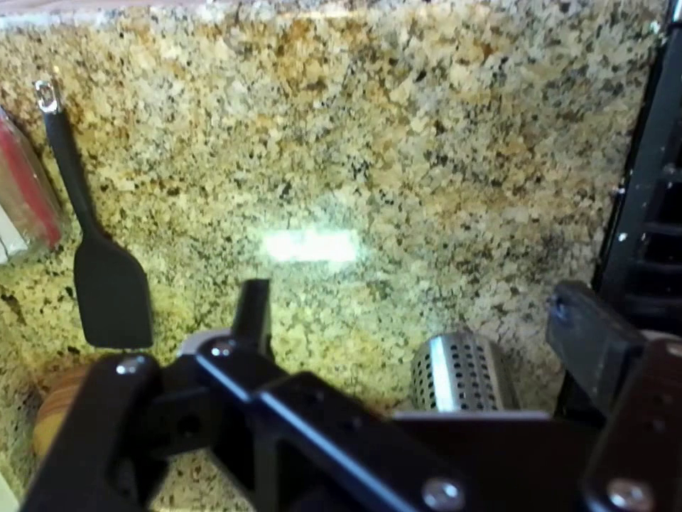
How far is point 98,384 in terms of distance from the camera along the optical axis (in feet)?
0.326

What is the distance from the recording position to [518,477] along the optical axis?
0.276ft

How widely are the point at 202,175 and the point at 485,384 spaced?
0.386 meters

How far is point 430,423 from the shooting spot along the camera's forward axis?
0.098 meters

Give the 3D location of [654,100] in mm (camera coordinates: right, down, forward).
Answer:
(279, -139, 480)

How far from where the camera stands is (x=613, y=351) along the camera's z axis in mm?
131

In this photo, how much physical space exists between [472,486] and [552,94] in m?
0.492

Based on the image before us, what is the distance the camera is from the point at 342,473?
0.078 m

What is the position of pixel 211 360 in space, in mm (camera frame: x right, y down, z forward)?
(-28, 22, 110)

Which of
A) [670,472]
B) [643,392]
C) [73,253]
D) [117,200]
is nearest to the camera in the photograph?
[670,472]

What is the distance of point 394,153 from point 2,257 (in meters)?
0.435

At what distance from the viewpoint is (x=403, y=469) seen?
0.073 metres

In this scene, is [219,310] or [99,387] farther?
[219,310]

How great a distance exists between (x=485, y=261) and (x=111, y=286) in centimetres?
45.1

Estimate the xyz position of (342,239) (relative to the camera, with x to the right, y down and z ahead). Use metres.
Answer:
(0.001, -0.019, 0.589)

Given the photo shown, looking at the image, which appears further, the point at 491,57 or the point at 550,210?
the point at 550,210

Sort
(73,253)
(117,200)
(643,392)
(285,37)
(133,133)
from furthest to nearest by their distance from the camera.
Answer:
1. (73,253)
2. (117,200)
3. (133,133)
4. (285,37)
5. (643,392)

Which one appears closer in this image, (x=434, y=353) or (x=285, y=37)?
(x=285, y=37)

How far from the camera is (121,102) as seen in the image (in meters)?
0.518

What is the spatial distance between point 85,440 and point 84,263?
0.600 meters

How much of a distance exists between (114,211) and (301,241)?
0.712 feet

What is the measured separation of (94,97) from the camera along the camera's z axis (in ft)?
1.692

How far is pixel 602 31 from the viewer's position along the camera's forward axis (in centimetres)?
46.3
